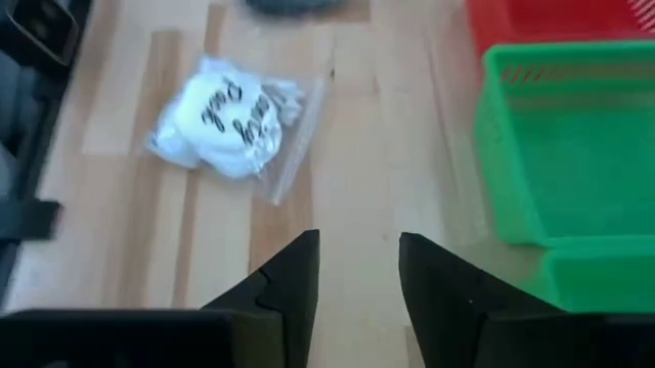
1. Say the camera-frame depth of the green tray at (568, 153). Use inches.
Around 8.7 inches.
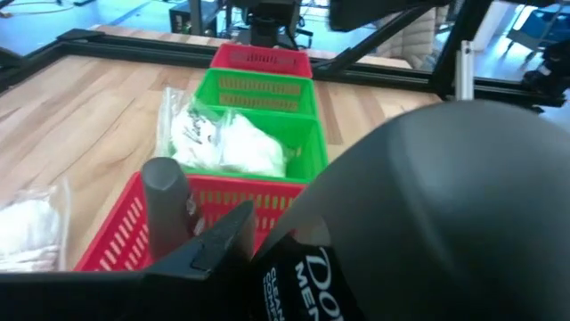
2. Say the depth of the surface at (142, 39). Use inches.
Around 23.0 inches.
